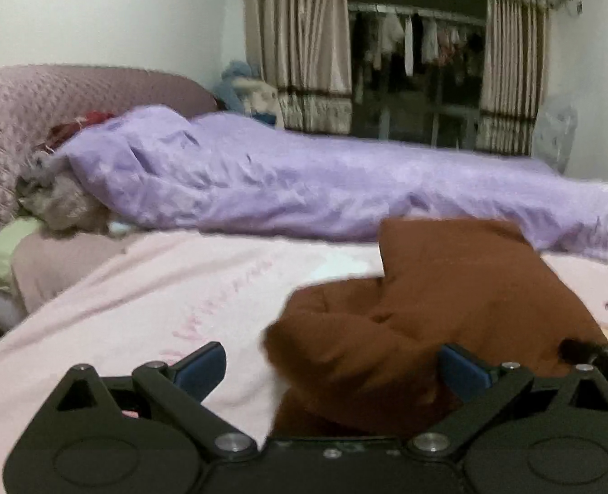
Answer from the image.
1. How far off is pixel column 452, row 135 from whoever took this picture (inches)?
121 in.
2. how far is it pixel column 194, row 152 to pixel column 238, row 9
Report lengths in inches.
90 in.
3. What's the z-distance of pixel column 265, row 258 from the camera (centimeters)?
53 cm.
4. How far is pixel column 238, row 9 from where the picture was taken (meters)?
2.30 m.
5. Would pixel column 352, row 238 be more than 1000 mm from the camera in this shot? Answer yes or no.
No.
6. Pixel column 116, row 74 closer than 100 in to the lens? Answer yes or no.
Yes.
